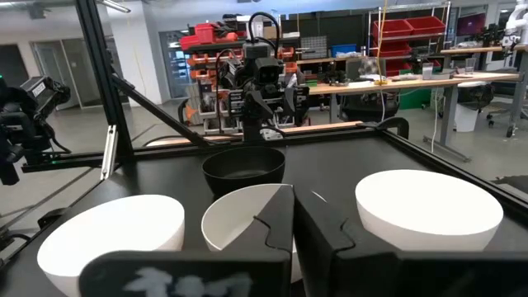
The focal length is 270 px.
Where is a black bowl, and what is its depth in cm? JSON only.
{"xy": [242, 167], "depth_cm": 58.2}
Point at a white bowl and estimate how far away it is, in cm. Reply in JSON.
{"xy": [136, 223], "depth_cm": 36.6}
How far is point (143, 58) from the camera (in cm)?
474.7
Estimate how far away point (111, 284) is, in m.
0.036
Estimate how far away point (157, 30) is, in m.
4.682
